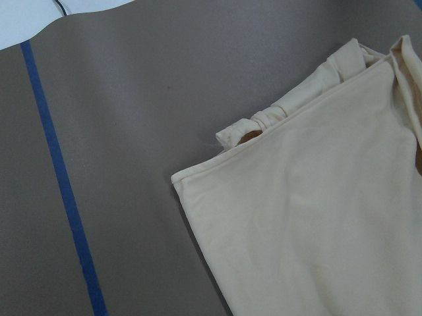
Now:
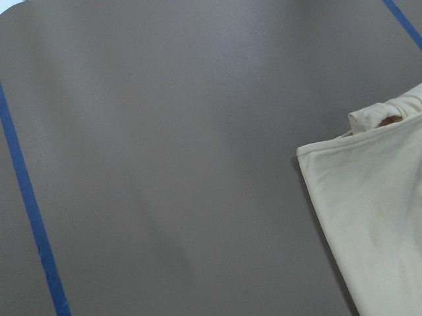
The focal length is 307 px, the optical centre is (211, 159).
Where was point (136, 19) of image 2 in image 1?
[174, 33]
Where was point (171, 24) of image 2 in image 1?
[208, 38]
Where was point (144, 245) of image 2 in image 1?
[182, 258]
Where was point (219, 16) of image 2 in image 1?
[257, 30]
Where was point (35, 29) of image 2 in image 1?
[77, 43]
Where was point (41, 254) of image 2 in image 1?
[81, 264]
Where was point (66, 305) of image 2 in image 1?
out of view
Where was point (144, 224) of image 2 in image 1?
[182, 237]
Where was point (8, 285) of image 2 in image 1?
[49, 294]
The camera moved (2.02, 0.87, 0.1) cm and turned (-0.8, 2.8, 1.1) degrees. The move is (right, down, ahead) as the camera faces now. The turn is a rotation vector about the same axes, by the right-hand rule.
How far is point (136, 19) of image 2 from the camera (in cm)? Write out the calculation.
Match in image 1: (174, 33)
Lens distortion: small
With the camera's turn undone = (174, 33) rotated by (0.8, -2.8, -1.1) degrees = (156, 28)
Parallax in x = 156 - 136 = 20 px
Pixels from centre = 156 - 211 = -55 px
Depth = (focal length * move right - pixels from centre * move ahead) / parallax = (307 * 2.02 - (-55) * 0.1) / 20 = (620.14 - (-5.5)) / 20 = 625.64 / 20 = 31.3 cm
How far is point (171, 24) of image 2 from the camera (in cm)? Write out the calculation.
Match in image 1: (208, 38)
Lens distortion: small
With the camera's turn undone = (208, 38) rotated by (0.8, -2.8, -1.1) degrees = (191, 33)
Parallax in x = 191 - 171 = 20 px
Pixels from centre = 191 - 211 = -20 px
Depth = (focal length * move right - pixels from centre * move ahead) / parallax = (307 * 2.02 - (-20) * 0.1) / 20 = (620.14 - (-2)) / 20 = 622.14 / 20 = 31.1 cm
